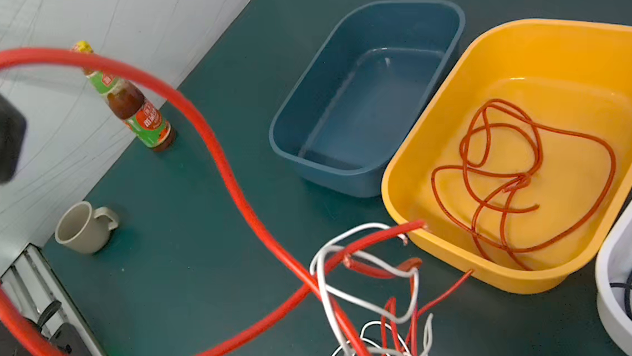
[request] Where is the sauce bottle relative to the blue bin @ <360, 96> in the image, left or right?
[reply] left
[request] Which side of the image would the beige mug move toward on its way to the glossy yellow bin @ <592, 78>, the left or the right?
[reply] right
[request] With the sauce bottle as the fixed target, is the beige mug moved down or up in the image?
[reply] up
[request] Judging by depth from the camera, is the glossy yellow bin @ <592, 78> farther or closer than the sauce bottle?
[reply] closer
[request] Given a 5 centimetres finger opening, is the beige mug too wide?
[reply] yes
